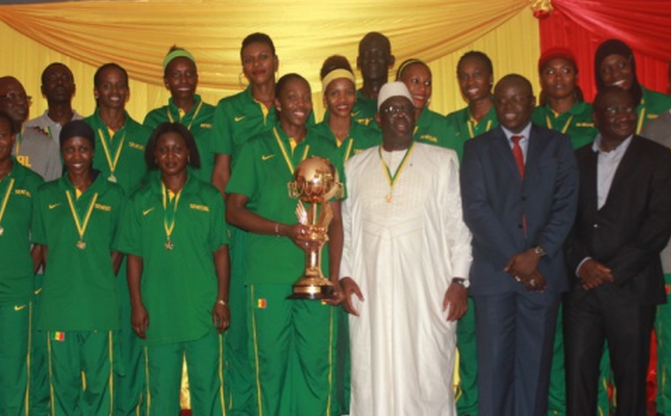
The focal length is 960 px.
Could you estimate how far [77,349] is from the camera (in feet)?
18.3

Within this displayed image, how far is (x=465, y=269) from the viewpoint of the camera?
5268 mm

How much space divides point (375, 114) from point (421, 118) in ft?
1.12

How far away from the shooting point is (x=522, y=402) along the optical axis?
5.22 metres

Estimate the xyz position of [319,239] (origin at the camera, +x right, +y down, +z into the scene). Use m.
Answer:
(-0.09, 0.17, 5.24)

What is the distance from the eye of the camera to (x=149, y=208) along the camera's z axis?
18.3ft

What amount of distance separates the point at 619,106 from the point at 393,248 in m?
1.53

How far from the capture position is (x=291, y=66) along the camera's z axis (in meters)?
9.11

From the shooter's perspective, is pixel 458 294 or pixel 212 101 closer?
pixel 458 294

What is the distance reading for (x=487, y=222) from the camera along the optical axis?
526cm

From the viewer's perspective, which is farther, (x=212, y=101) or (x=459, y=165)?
(x=212, y=101)

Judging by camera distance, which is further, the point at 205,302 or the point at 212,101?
the point at 212,101

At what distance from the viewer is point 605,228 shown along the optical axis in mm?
5382

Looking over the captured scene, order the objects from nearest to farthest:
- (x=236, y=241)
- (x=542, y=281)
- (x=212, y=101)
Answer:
(x=542, y=281)
(x=236, y=241)
(x=212, y=101)

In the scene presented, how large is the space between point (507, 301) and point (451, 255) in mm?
402

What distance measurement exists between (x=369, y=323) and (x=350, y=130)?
4.56ft

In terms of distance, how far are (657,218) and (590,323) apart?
692mm

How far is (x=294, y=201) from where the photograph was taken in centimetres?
556

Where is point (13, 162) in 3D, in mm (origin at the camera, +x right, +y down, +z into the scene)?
(-2002, -283, 5943)

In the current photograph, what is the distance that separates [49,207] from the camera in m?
5.75

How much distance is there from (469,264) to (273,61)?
2.03 meters

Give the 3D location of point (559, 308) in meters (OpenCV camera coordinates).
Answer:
(1.28, 0.57, 5.46)

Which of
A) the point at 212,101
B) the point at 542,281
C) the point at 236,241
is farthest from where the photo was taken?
the point at 212,101
